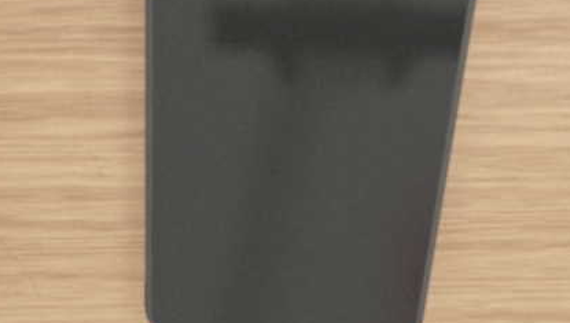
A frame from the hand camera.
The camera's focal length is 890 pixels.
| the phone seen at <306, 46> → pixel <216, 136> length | 3.2 cm |
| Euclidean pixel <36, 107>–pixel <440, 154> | 9.9 cm |
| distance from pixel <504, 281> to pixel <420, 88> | 6.5 cm |
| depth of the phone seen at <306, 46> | 19.9 cm |
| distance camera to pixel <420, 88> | 20.2 cm |
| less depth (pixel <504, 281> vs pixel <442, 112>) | pixel <442, 112> |
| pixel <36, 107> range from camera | 22.0 cm |
